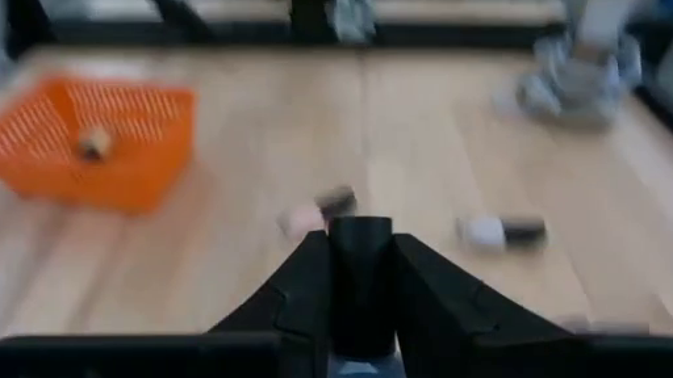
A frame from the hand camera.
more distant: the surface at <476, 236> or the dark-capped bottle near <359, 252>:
the surface at <476, 236>
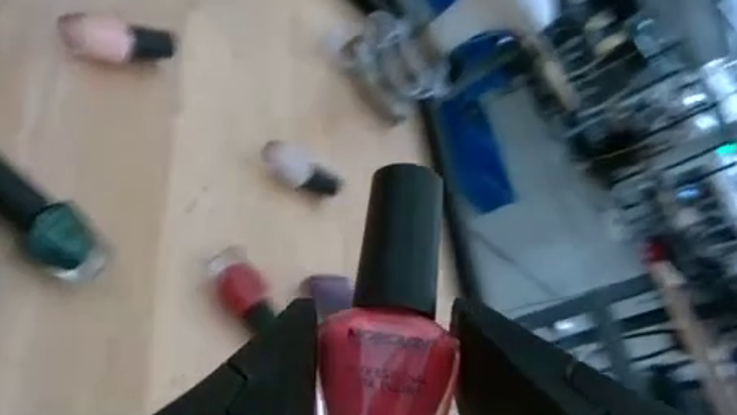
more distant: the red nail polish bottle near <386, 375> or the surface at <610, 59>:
the surface at <610, 59>
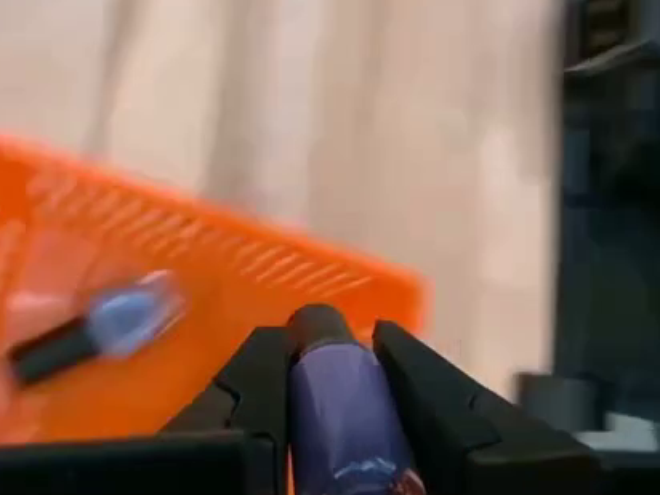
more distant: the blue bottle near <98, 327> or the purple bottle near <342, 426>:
the blue bottle
